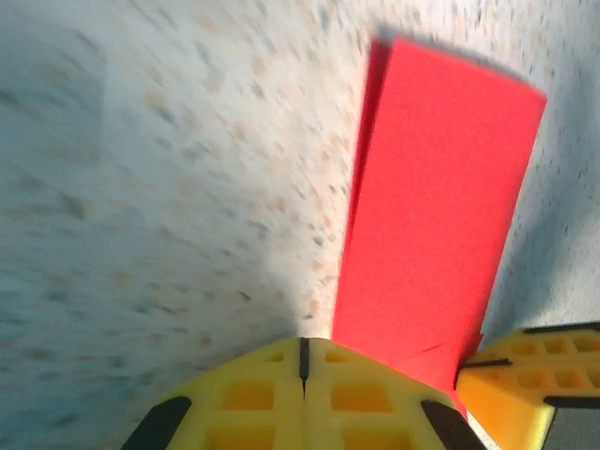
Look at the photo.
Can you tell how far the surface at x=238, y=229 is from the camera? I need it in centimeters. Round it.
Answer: About 8 cm from the camera.
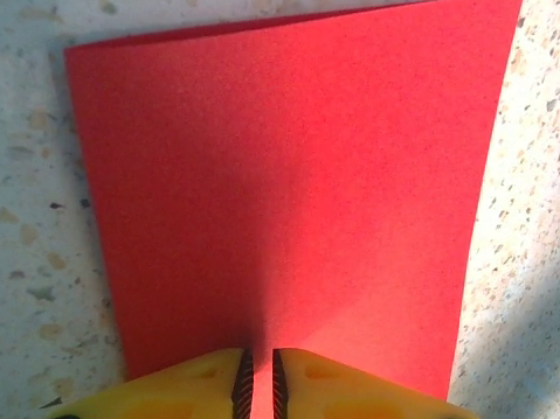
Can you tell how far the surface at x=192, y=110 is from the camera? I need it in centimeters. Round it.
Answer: About 6 cm from the camera.
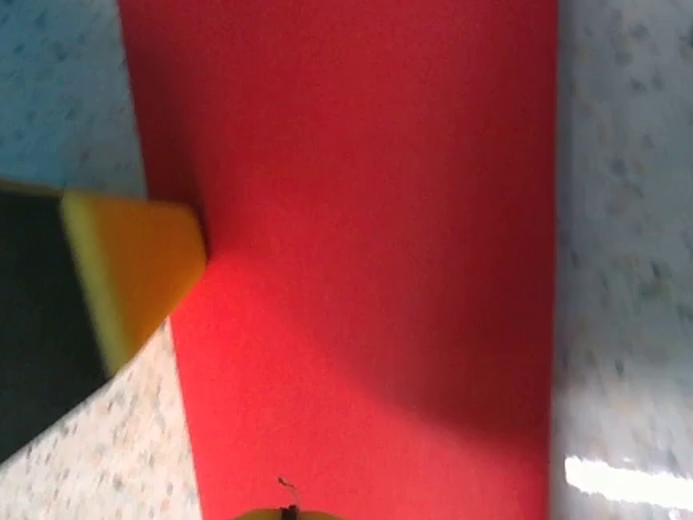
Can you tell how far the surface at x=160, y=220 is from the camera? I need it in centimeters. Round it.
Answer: About 13 cm from the camera.
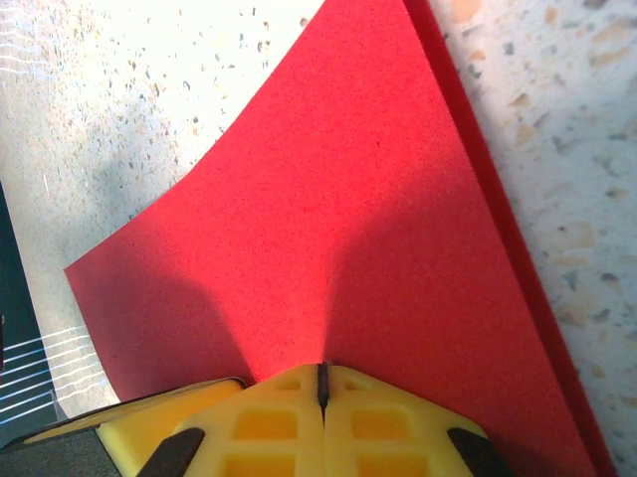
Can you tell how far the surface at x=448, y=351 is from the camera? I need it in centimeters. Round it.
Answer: About 7 cm from the camera.
